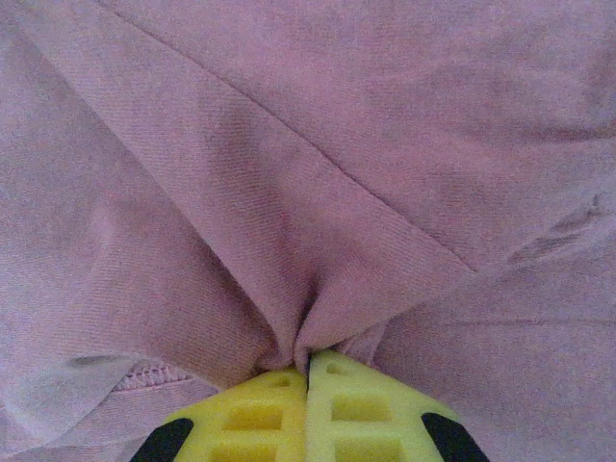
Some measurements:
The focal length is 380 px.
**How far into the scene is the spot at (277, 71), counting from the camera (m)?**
0.083 metres

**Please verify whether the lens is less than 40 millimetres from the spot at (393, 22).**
no

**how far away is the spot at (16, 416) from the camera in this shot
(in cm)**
10.9 centimetres

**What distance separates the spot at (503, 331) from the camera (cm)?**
9.0 centimetres

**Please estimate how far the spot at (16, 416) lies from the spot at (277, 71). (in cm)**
12.0 centimetres

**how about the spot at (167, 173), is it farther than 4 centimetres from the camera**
yes

